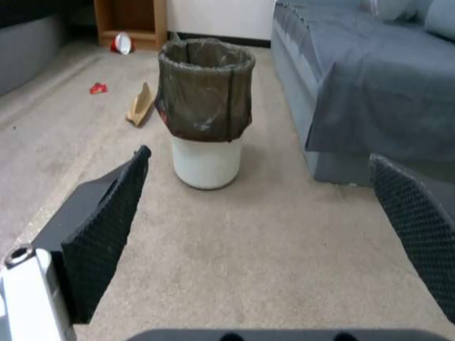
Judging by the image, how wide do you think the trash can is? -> 0.238 m.
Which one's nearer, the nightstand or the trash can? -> The trash can.
